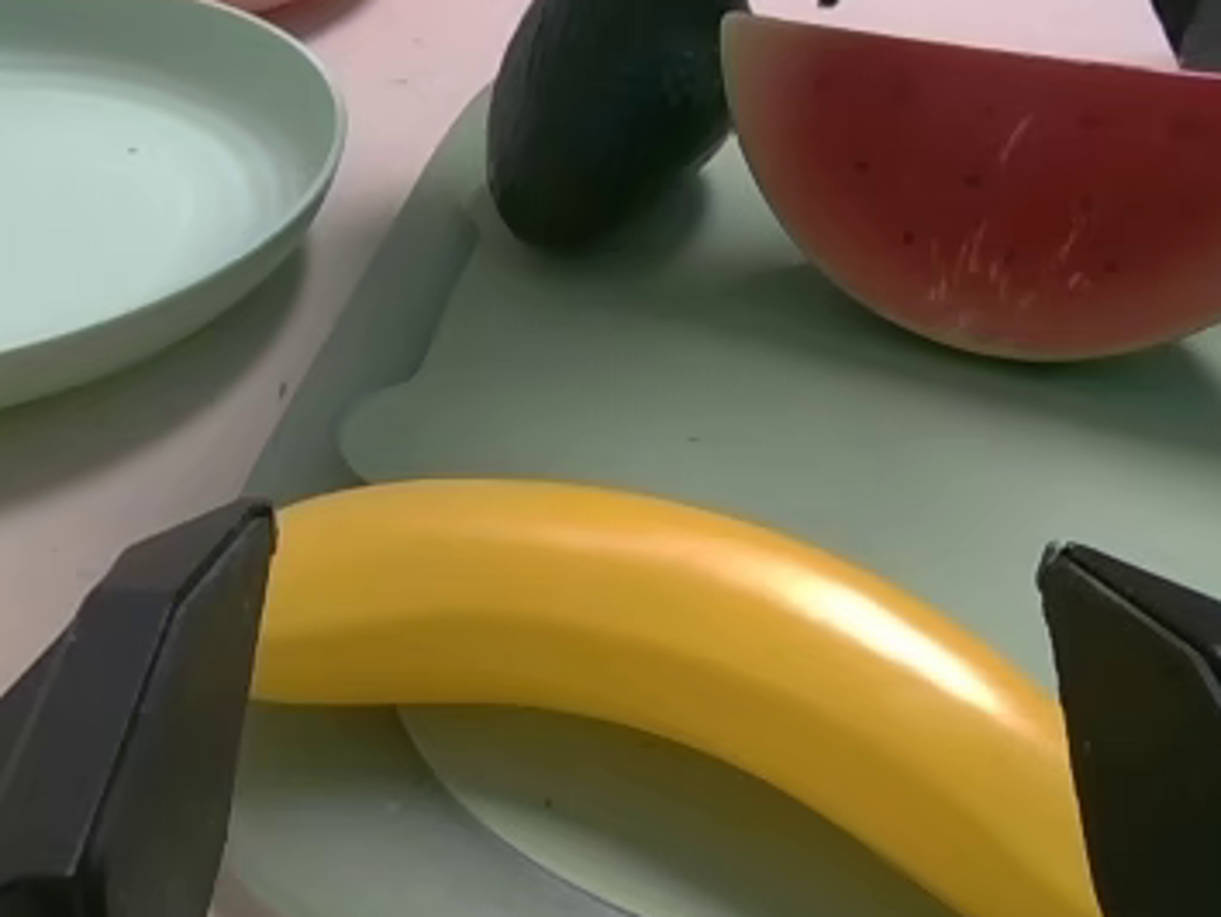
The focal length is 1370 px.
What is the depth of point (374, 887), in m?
0.18
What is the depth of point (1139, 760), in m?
0.10
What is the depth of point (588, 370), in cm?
28.1
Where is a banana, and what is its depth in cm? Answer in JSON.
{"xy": [657, 615], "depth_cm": 18.3}
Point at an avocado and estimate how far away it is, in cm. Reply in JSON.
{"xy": [608, 105], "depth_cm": 29.7}
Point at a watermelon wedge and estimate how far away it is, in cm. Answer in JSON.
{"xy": [1033, 208], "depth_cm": 26.3}
